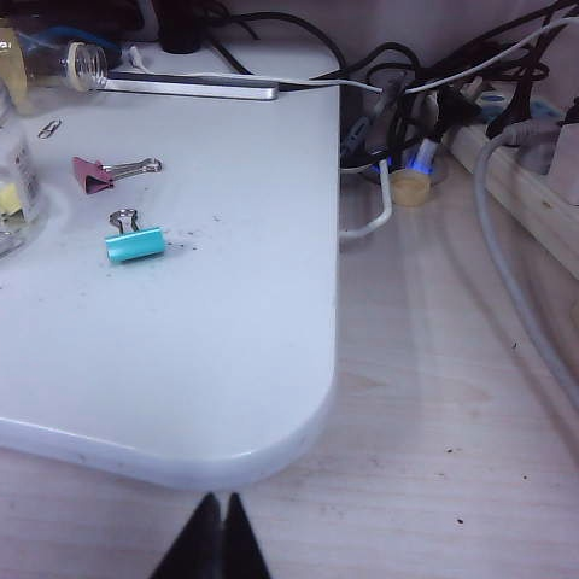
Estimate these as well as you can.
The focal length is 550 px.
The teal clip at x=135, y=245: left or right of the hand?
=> The answer is left.
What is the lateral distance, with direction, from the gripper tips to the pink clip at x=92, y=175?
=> 100 mm left, approximately.
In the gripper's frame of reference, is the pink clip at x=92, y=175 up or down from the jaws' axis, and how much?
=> Move 26 mm down.
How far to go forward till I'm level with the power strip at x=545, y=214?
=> 276 mm in the pointing direction.
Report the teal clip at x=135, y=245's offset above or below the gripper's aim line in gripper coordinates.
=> Go 35 mm down.
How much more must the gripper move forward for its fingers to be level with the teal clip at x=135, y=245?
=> 164 mm forward.
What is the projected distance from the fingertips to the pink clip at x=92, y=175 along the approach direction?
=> That'd be 233 mm.
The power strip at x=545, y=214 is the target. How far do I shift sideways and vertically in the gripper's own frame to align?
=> Go 180 mm right and 66 mm down.
